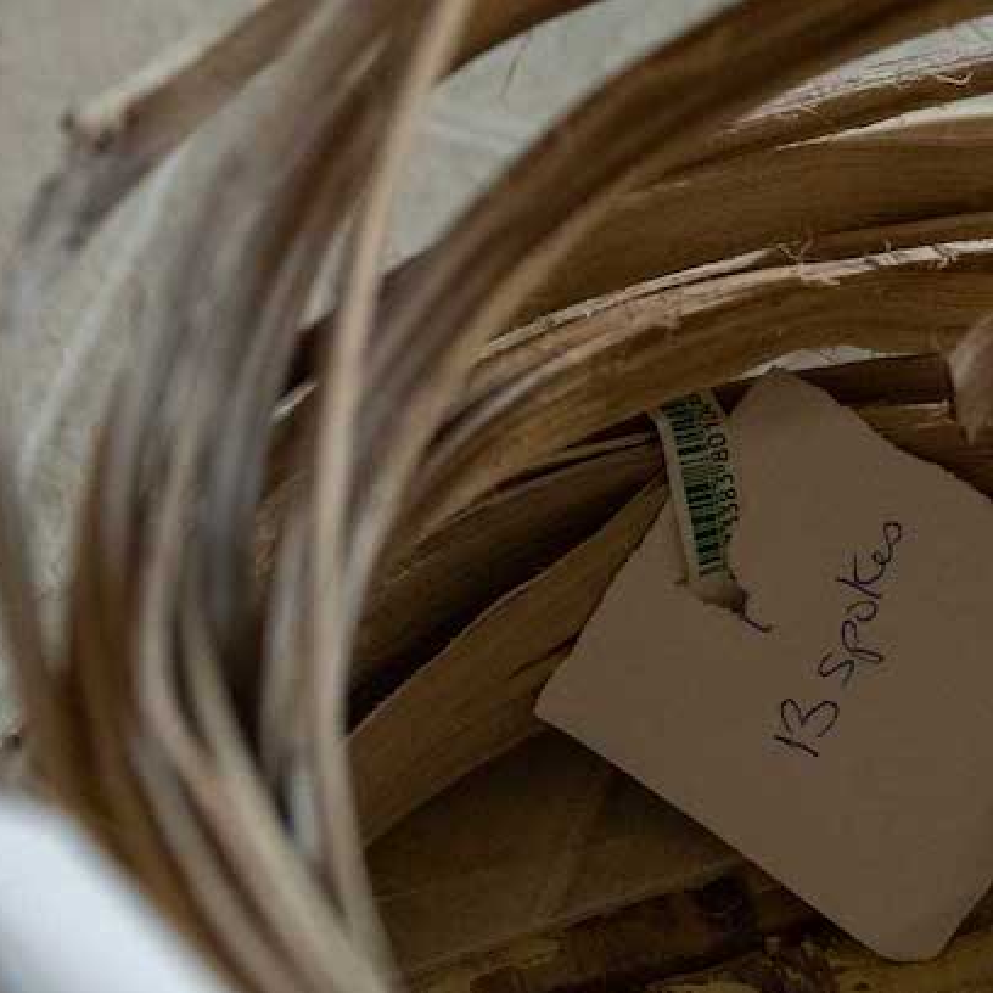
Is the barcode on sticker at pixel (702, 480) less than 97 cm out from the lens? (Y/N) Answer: Y
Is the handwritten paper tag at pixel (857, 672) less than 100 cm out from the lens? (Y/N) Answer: Y
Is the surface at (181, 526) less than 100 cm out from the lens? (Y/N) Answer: Y
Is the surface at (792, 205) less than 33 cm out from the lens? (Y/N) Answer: N
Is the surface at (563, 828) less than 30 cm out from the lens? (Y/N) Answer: N
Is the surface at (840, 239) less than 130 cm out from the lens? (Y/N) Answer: Y
